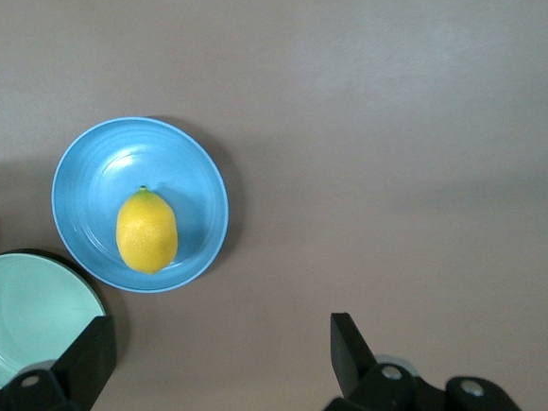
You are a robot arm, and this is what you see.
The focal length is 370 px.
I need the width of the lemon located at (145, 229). Approximately 5.9 cm.
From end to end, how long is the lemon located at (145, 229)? Approximately 8.7 cm.
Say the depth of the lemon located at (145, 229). Approximately 36.1 cm.
